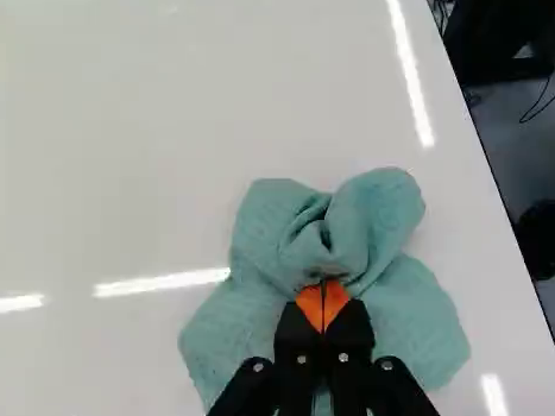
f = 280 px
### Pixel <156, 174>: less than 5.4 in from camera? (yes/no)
No

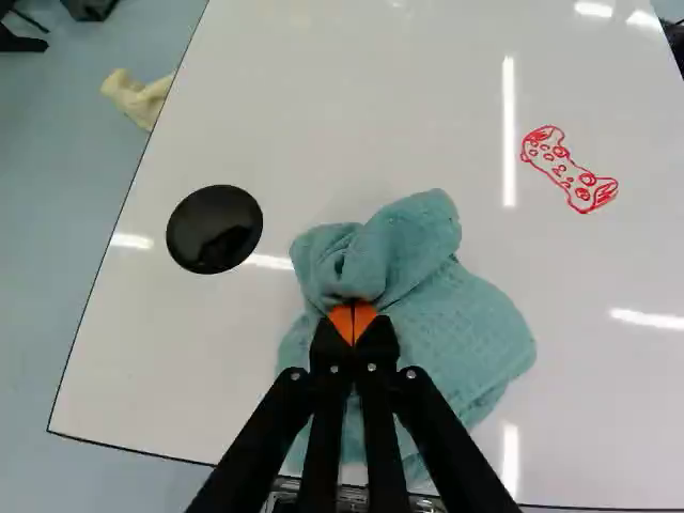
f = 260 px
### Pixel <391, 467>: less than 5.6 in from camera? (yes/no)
Yes

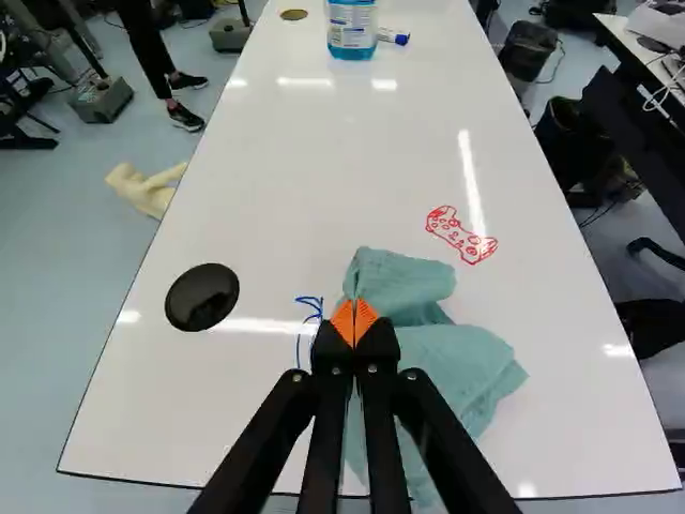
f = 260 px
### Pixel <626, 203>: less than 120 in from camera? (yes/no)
Yes

